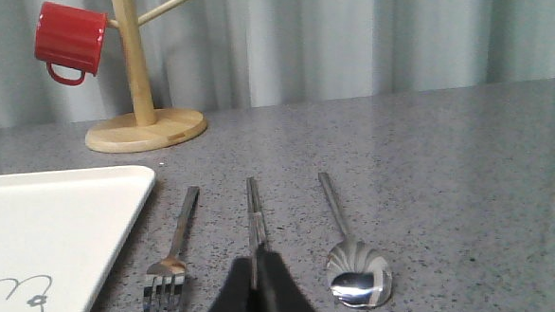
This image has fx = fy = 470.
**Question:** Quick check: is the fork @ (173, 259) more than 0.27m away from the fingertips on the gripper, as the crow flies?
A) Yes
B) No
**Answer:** B)

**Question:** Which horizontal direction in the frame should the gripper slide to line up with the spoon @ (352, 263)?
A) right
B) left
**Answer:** A)

